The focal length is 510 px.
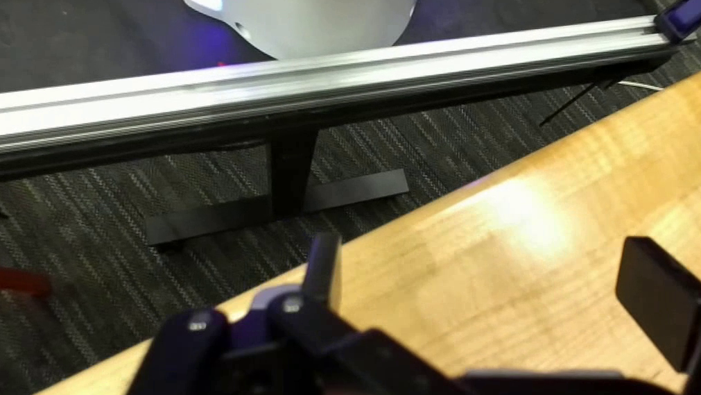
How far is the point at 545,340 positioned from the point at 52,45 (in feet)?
1.131

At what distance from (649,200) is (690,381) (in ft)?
0.616

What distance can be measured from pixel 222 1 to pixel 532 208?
0.244 meters

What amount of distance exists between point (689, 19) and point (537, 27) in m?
0.108

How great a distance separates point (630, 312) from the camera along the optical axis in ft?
0.486

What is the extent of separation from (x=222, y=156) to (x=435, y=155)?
553 millimetres

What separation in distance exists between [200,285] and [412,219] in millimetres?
1062

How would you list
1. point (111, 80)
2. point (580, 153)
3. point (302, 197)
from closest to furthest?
point (580, 153)
point (111, 80)
point (302, 197)

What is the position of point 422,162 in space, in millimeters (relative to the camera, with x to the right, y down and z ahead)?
(195, -94, 1361)

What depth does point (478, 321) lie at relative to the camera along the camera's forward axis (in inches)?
8.57

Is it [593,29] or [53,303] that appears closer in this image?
[593,29]

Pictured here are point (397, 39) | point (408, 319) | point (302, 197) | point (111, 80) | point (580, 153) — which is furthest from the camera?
point (302, 197)

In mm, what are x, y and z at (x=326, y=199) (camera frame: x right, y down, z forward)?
(-57, 5, 1261)

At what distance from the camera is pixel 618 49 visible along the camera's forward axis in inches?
14.57

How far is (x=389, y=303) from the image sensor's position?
21.5 centimetres

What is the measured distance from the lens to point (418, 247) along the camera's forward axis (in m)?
0.224

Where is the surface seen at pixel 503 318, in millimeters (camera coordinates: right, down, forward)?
(68, 53, 220)

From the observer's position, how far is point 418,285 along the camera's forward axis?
8.63 inches

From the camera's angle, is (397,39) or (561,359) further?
(397,39)

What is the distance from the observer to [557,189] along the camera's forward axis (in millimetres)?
240

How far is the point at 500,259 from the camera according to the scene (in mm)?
227

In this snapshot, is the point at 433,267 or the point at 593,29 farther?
the point at 593,29

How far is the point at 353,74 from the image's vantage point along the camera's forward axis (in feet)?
1.150
